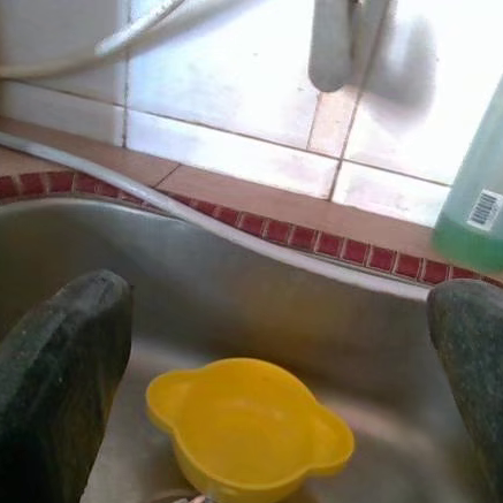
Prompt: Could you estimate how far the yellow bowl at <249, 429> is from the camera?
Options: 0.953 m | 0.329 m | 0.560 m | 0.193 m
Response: 0.329 m

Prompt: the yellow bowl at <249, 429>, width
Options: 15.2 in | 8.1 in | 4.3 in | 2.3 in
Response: 4.3 in

